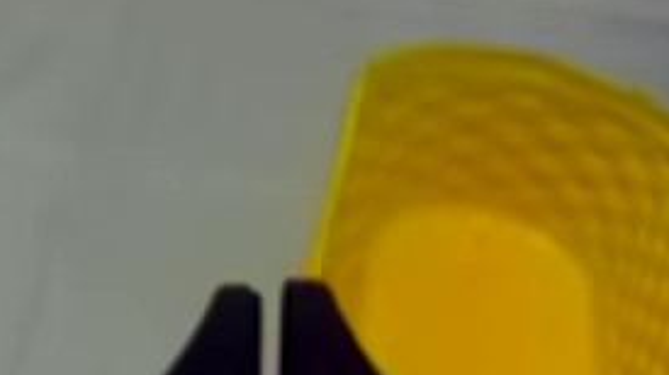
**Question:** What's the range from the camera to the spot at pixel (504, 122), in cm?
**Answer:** Close to 49 cm.

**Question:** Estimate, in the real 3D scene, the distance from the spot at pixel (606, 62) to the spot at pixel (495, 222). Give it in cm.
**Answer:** They're about 19 cm apart.

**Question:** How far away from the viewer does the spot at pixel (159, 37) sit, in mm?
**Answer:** It's 586 mm away.

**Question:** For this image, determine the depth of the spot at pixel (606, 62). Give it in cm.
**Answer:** Roughly 65 cm from the viewpoint.

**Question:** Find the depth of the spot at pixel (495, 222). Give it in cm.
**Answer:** That's 52 cm.

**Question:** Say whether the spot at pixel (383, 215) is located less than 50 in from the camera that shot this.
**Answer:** yep

